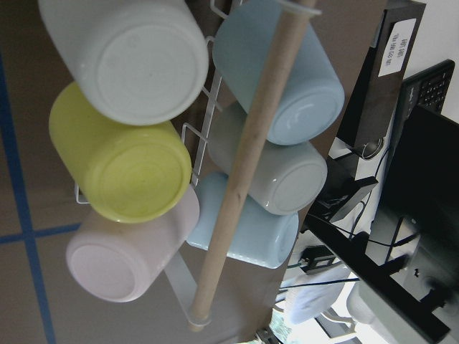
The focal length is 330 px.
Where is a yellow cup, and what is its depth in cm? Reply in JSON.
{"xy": [131, 170], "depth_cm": 16.6}
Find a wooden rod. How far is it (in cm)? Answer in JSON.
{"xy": [290, 29], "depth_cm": 14.8}
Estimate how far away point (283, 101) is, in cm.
19.1
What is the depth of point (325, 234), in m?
0.63
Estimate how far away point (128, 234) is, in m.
0.20
